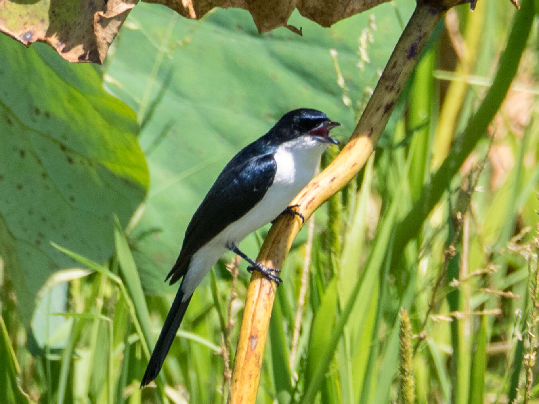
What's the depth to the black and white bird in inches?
20.2in

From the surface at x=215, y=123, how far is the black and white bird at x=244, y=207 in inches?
1.7in

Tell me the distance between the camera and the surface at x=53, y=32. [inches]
14.1in

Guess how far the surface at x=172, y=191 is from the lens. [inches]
20.5in

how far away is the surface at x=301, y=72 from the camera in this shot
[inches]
20.7in

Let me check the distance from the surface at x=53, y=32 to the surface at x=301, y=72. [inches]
7.6in

